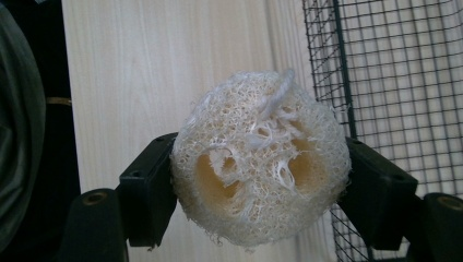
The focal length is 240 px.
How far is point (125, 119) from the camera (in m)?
0.240
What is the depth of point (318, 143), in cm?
7.5
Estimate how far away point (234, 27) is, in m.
0.238
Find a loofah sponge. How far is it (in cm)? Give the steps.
Pixel: (261, 161)
Endpoints: (195, 220), (318, 103)
Apparent span = √((318 − 195)² + (220 − 103)²) = 170 px
True span ≈ 5.6 cm
Depth = focal length × true span / apparent span = 240 × 5.6 / 170 = 7.9 cm
